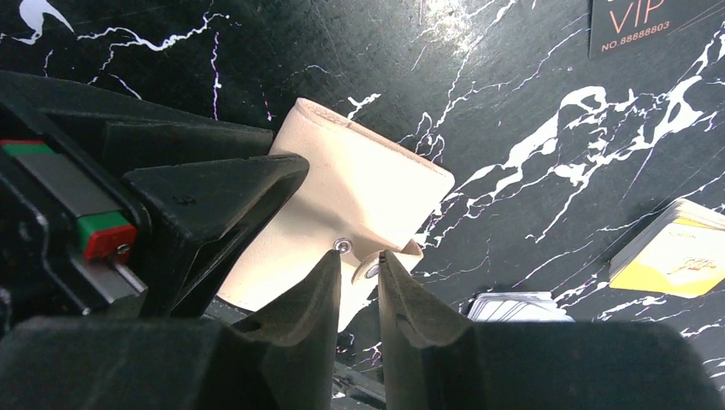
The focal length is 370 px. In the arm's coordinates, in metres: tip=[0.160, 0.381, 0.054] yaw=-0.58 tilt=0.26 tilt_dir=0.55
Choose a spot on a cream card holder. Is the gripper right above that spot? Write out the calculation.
Cream card holder: pixel (371, 192)
Spot straight below the gripper: (353, 225)
Gap right in the picture: about 0.008 m
Gap up in the picture: about 0.016 m
Picture right, in the arm's axes = (cos(yaw), sin(yaw)) = (cos(-0.58), sin(-0.58)) = (0.836, -0.548)
Picture up, in the arm's axes = (-sin(yaw), cos(yaw)) = (0.548, 0.836)
Move = gap right * picture right + gap up * picture up = 0.008 * (0.836, -0.548) + 0.016 * (0.548, 0.836) = (0.015, 0.009) m
Target = tip + move = (0.160, 0.381) + (0.015, 0.009) = (0.175, 0.390) m
Length of the move = sqrt(0.015^2 + 0.009^2) = 0.017 m
Lined up (within 0.02 m)? 0.017 < 0.02, so yes
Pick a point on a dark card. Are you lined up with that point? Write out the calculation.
Dark card: pixel (630, 21)
Spot straight below the gripper: (353, 225)
Gap right in the picture: about 0.110 m
Gap up in the picture: about 0.078 m
Picture right, in the arm's axes = (cos(yaw), sin(yaw)) = (cos(-0.58), sin(-0.58)) = (0.836, -0.548)
Picture up, in the arm's axes = (-sin(yaw), cos(yaw)) = (0.548, 0.836)
Move = gap right * picture right + gap up * picture up = 0.110 * (0.836, -0.548) + 0.078 * (0.548, 0.836) = (0.135, 0.005) m
Target = tip + move = (0.160, 0.381) + (0.135, 0.005) = (0.295, 0.386) m
Length of the move = sqrt(0.135^2 + 0.005^2) = 0.135 m
Lined up (within 0.02 m)? 0.135 >= 0.02, so no
